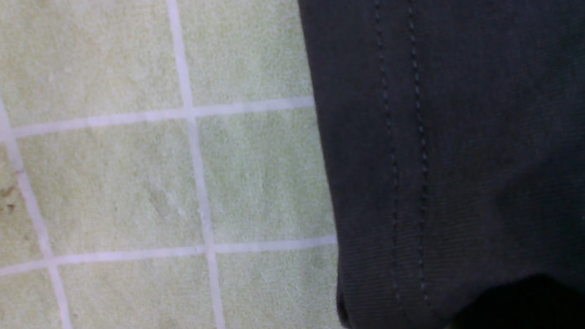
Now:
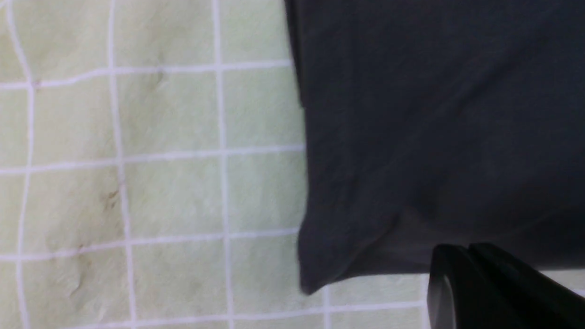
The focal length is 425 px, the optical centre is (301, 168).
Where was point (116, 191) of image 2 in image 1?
[12, 185]
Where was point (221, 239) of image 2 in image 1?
[201, 254]
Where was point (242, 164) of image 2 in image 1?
[227, 131]
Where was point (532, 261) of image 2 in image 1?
out of view
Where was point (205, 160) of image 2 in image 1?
[161, 125]
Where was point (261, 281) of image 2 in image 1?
[271, 317]
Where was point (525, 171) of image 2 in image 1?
out of view
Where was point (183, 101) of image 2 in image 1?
[107, 15]
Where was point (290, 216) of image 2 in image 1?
[316, 217]
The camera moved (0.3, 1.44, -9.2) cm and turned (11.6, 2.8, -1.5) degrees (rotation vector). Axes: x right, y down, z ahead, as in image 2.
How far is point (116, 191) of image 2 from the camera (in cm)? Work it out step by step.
In image 1: (12, 185)
Lens distortion: small
Corrected for the turn = (12, 185) rotated by (-11.6, -2.8, 1.5) degrees = (-30, 267)
Parallax in x = -30 - 116 = -146 px
Pixels from centre = -30 - 301 = -331 px
Depth = (focal length * move right - pixels from centre * move ahead) / parallax = (425 * 0.3 - (-331) * (-9.2)) / (-146) = (127.5 - 3045.2) / (-146) = -2917.7 / (-146) = 20.0 cm
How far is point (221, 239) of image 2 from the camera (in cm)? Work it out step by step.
In image 1: (201, 254)
Lens distortion: small
Corrected for the turn = (201, 254) rotated by (-11.6, -2.8, 1.5) degrees = (168, 347)
Parallax in y = 347 - 239 = 108 px
Pixels from centre = 347 - 168 = 179 px
Depth = (focal length * move down - pixels from centre * move ahead) / parallax = (425 * 1.44 - 179 * (-9.2)) / 108 = (612 - (-1646.8)) / 108 = 2258.8 / 108 = 20.9 cm
